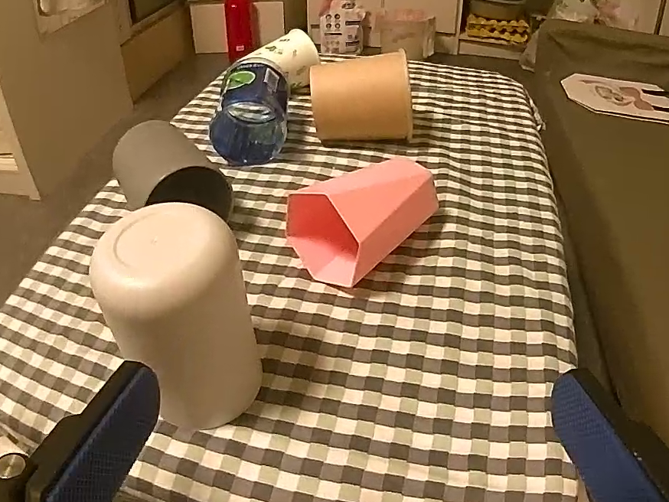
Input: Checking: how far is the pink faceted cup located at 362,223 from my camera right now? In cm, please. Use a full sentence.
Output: The pink faceted cup located at 362,223 lies at roughly 27.4 cm from the camera.
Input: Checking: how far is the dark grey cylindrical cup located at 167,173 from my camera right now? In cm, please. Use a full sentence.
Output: The dark grey cylindrical cup located at 167,173 lies at roughly 28.7 cm from the camera.
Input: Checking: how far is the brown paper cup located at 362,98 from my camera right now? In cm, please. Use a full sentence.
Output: The brown paper cup located at 362,98 lies at roughly 40.2 cm from the camera.
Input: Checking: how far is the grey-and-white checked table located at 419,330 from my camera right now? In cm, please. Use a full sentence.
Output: The grey-and-white checked table located at 419,330 lies at roughly 27.8 cm from the camera.
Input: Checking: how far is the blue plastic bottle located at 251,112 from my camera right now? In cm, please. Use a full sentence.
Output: The blue plastic bottle located at 251,112 lies at roughly 38.2 cm from the camera.
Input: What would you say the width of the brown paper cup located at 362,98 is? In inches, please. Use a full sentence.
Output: The physical width of the brown paper cup located at 362,98 comes out to 3.5 in.
